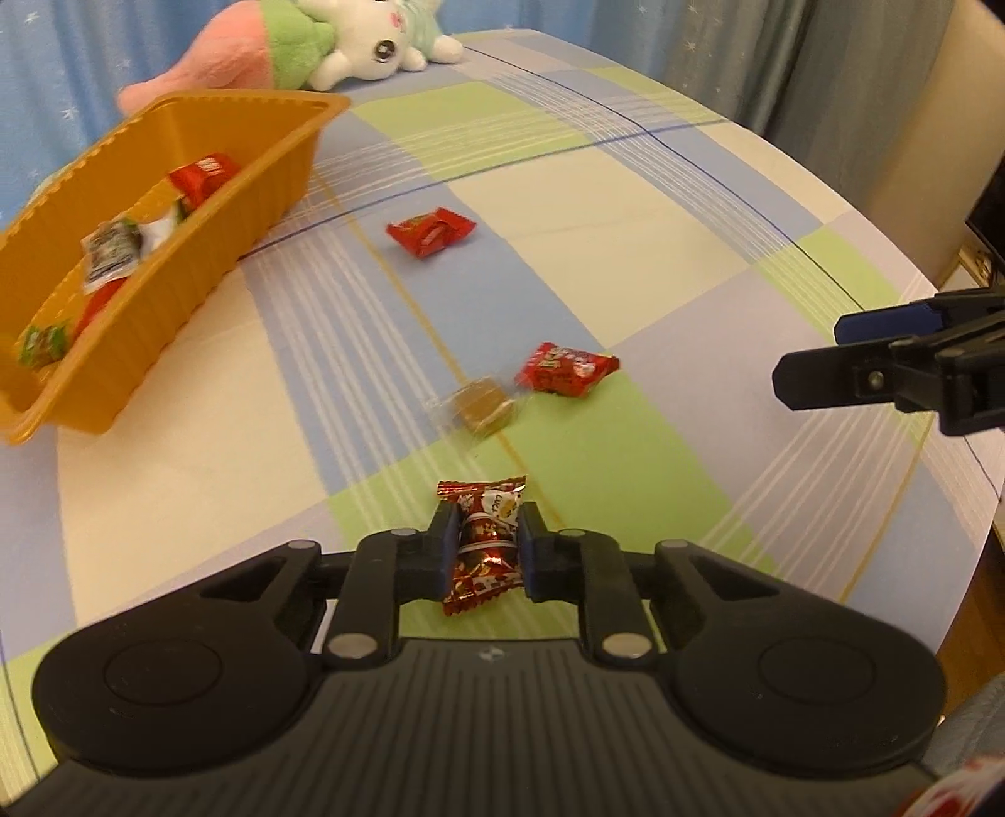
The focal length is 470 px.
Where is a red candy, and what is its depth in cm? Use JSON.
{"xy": [556, 370], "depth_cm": 20.4}
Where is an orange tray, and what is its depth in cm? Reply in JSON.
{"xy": [270, 131], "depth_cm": 26.8}
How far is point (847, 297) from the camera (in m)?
0.27
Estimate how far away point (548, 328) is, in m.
0.24
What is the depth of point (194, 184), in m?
0.25
